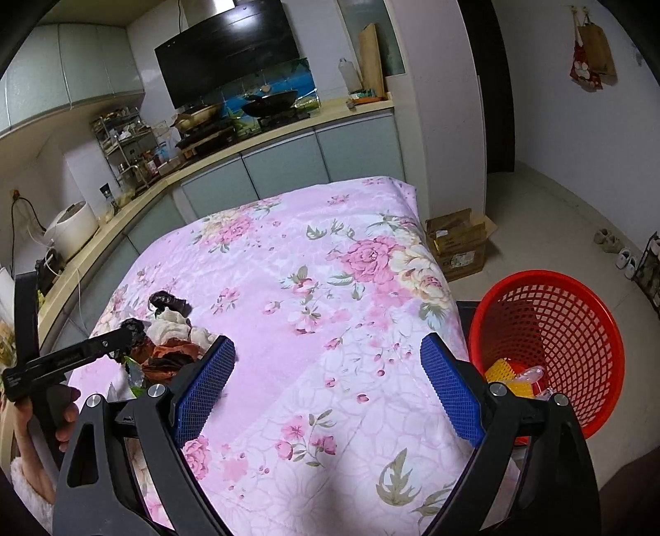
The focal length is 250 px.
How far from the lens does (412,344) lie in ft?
0.654

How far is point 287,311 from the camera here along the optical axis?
0.279 m

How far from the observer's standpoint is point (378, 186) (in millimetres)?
457

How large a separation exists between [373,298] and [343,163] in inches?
40.70

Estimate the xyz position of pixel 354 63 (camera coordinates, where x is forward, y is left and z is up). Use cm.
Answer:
(120.2, -17.2, 131.0)

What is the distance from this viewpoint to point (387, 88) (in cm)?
91.6

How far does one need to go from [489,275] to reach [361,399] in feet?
3.743

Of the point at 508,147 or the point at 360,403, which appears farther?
the point at 508,147

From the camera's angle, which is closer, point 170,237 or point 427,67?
point 170,237

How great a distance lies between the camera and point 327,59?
46.61 inches

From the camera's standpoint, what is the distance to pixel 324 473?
141mm

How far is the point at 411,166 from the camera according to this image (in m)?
1.069

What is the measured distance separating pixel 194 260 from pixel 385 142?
1027mm

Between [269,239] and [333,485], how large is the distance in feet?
1.180

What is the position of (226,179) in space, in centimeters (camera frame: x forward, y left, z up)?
(111.7, 49.3, 44.5)

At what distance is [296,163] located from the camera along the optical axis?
111.3 centimetres

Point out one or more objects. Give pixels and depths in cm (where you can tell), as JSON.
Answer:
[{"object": "open cardboard box", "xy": [458, 243], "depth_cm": 97.1}, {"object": "black range hood", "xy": [227, 54]}, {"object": "white rice cooker", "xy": [72, 229]}, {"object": "red mesh basket", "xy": [578, 313]}, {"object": "kitchen counter", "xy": [136, 206], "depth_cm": 81.6}]

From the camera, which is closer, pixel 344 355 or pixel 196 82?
pixel 344 355
